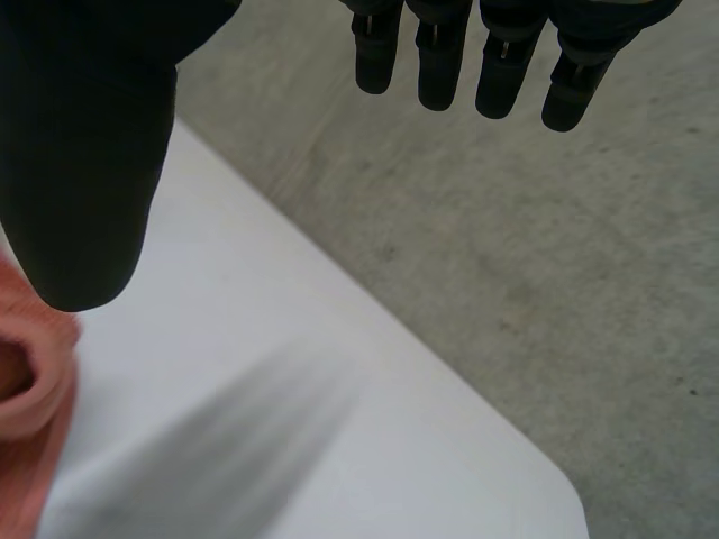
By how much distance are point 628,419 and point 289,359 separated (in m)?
0.50

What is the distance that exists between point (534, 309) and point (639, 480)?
286 mm

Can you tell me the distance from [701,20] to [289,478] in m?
0.66

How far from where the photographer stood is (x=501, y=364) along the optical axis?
66.2 cm

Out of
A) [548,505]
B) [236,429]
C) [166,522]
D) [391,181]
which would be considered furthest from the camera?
[391,181]

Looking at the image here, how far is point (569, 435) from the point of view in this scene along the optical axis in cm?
64.7

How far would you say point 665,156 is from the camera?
0.54 m

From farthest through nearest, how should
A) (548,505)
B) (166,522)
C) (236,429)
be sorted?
(548,505)
(236,429)
(166,522)

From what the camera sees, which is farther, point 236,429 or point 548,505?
point 548,505

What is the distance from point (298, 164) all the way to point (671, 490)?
723 mm

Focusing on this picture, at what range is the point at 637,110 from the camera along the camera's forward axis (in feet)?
1.79

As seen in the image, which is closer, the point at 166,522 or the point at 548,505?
the point at 166,522

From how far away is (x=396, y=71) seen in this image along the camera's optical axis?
2.077 feet

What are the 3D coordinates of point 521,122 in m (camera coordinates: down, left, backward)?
(-0.192, -0.223, -0.592)

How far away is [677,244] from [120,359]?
63.4 centimetres

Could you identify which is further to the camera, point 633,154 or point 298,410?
point 633,154

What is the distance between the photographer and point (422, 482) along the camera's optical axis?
424 mm

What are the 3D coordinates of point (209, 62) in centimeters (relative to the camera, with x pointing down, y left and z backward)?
(-33.9, 24.3, -73.3)

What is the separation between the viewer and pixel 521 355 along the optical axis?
649 millimetres

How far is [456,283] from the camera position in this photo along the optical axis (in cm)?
66.2

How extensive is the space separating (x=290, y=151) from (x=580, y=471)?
660 mm

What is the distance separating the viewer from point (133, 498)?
0.25 metres

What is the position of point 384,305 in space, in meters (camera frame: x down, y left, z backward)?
(0.064, -0.046, -0.706)
